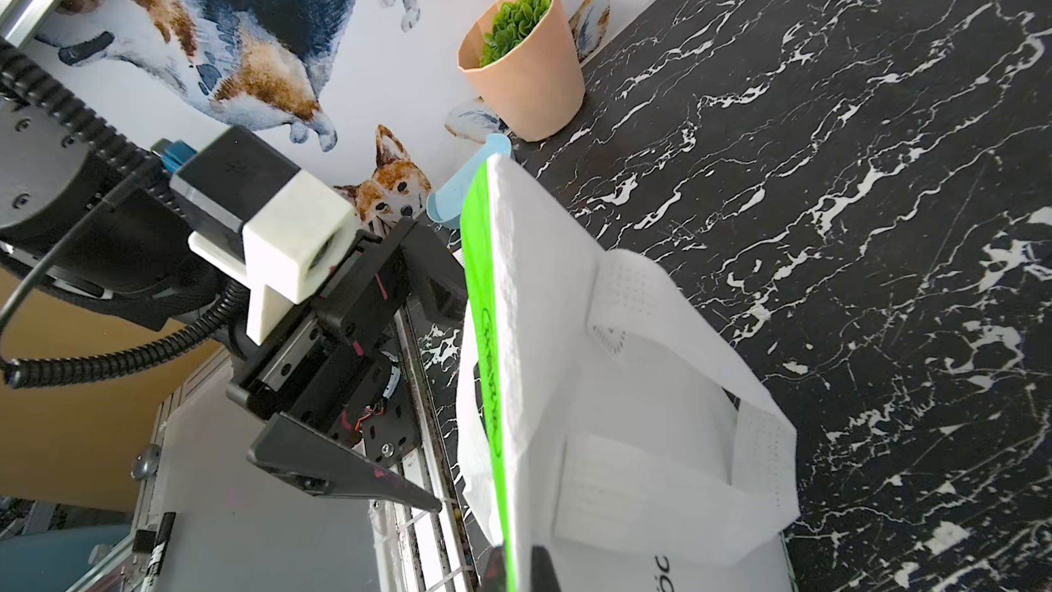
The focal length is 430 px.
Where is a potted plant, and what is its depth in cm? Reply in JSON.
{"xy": [527, 81], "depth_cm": 49.0}
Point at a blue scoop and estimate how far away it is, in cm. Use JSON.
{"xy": [446, 202], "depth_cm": 61.6}
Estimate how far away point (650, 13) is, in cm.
56.7
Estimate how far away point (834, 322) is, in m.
0.302
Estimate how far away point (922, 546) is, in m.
0.234
